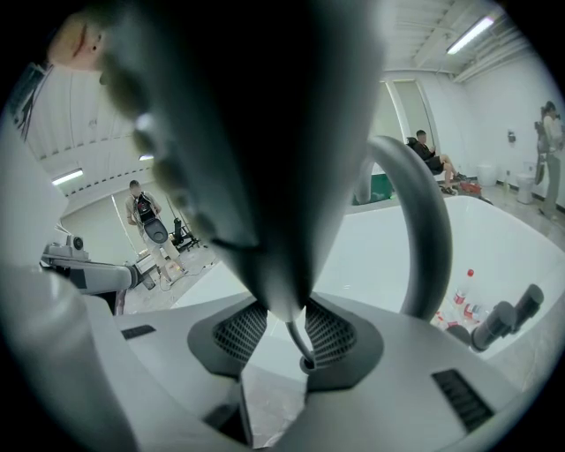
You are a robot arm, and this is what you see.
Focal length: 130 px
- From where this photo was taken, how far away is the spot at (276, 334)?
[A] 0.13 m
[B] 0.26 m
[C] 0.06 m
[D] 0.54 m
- D
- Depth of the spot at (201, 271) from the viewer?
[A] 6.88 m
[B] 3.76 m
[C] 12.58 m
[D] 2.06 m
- D
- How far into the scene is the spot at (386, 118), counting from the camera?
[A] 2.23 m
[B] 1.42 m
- A
